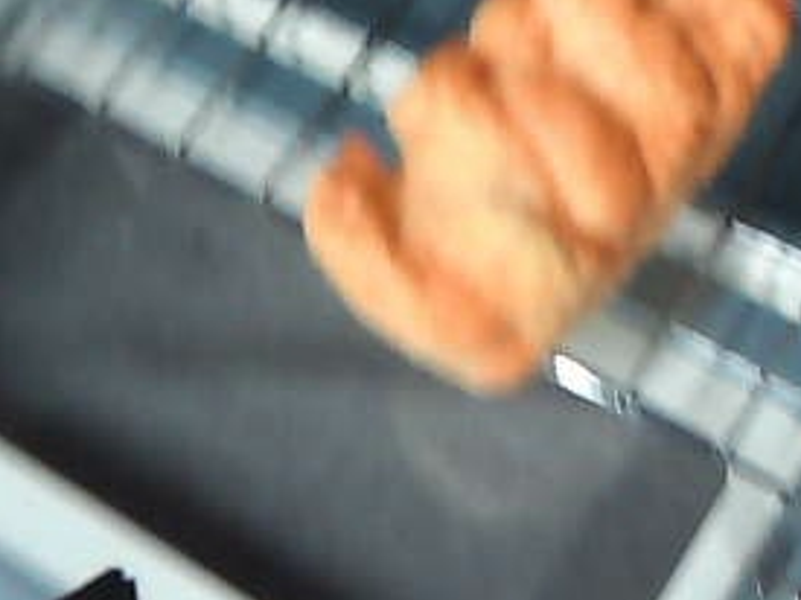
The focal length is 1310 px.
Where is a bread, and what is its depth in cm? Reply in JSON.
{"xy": [598, 91], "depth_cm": 24.8}
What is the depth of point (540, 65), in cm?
25.1
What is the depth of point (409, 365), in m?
0.357
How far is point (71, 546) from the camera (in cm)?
31.3
